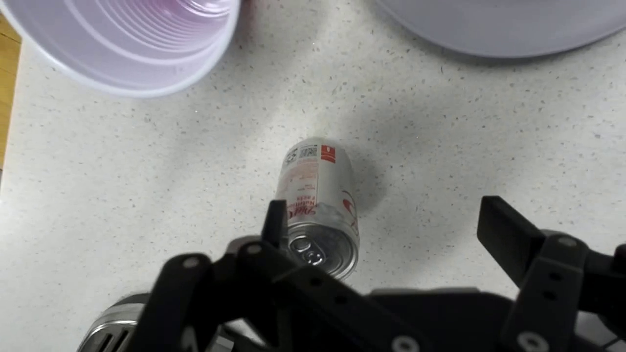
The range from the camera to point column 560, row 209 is 12 inches.
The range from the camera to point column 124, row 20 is 7 inches.
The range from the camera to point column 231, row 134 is 11 inches.
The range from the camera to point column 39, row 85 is 11 inches.
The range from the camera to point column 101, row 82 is 6 inches.
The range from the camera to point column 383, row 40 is 10 inches.
